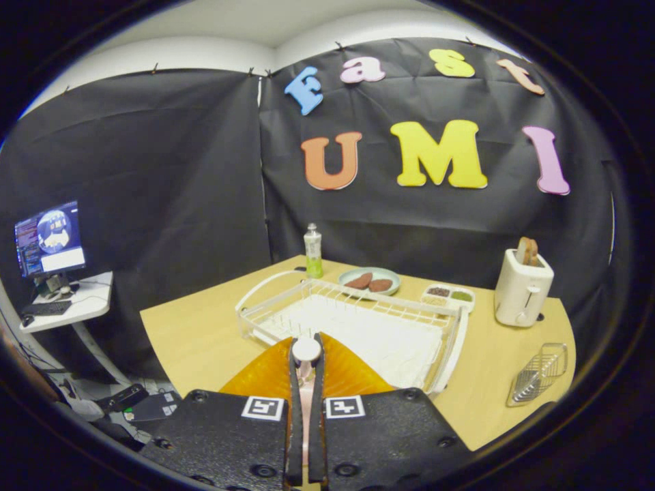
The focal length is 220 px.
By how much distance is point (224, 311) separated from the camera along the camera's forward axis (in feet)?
1.760

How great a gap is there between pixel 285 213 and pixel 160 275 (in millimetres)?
706

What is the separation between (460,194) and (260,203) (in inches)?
35.73

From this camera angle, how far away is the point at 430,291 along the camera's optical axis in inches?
24.35

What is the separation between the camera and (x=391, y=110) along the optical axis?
709 millimetres

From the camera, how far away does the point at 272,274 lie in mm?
819

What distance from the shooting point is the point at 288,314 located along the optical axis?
19.92 inches

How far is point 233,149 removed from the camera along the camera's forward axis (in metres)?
0.888

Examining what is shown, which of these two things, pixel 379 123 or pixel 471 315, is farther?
pixel 379 123

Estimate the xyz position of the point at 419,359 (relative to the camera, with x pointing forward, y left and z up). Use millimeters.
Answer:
(325, -176, -235)

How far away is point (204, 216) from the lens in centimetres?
83.5

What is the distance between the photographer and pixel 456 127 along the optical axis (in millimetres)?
597

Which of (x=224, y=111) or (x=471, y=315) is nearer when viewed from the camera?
(x=471, y=315)

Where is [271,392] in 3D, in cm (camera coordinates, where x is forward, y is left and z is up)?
(7.0, 2.2, -7.1)

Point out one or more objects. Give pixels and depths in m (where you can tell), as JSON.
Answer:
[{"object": "small wire basket", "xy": [540, 374]}, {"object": "orange plate", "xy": [266, 376], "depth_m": 0.083}, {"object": "white toaster", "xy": [522, 286]}, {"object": "spoon", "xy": [306, 349]}, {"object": "green soap bottle", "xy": [312, 251], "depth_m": 0.726}, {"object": "white wire dish rack", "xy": [355, 320]}]

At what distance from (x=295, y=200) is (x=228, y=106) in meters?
0.696

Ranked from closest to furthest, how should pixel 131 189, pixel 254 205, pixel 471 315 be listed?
pixel 471 315 < pixel 131 189 < pixel 254 205

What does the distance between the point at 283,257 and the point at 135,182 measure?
2.856 feet
